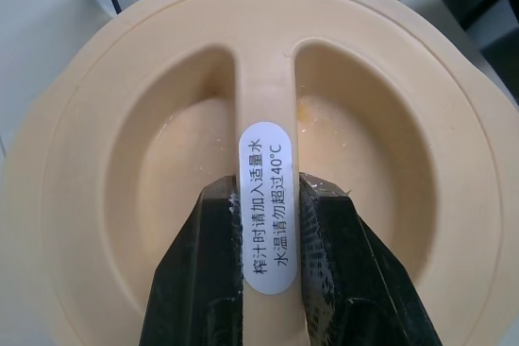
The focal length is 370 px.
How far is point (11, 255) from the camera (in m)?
0.10
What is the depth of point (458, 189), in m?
0.10
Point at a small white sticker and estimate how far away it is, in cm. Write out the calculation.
Position in the image: (264, 144)
Endpoints: (264, 122), (271, 294)
Span in the image = sqrt((271 - 264)^2 + (294 - 122)^2) = 172 px
Physical span ≈ 4.2 cm
Depth = focal length * physical span / span in the image = 370 * 4.2 / 172 = 9.0 cm
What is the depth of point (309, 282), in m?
0.08
